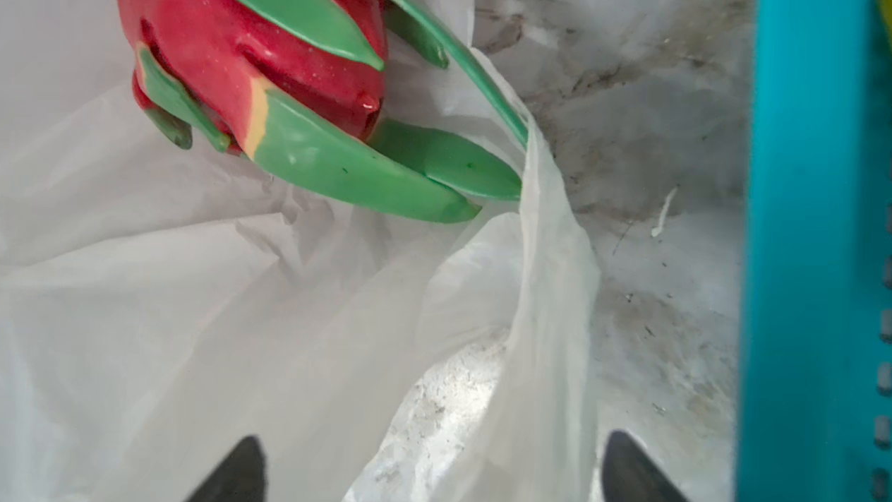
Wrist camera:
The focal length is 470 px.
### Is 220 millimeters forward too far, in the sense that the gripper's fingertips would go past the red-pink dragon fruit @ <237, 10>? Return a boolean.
true

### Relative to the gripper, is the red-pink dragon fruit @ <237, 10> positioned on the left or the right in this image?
left

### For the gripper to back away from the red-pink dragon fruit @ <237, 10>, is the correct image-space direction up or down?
down

